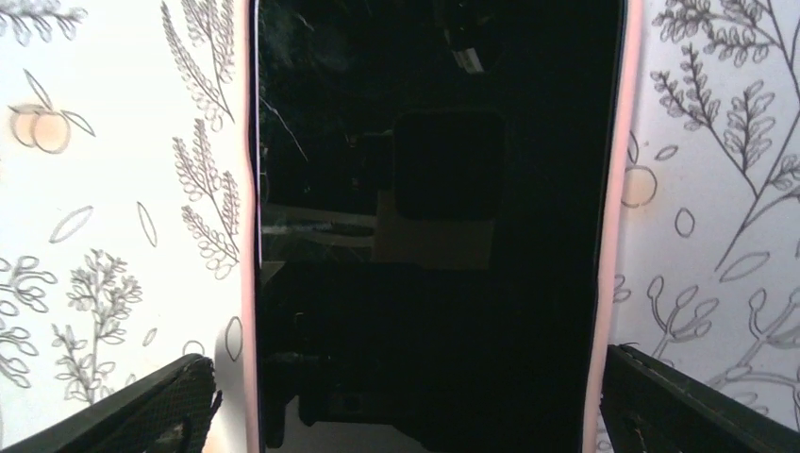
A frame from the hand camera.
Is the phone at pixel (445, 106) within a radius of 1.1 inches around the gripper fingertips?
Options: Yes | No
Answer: No
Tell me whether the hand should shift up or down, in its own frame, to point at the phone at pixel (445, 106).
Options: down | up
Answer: up
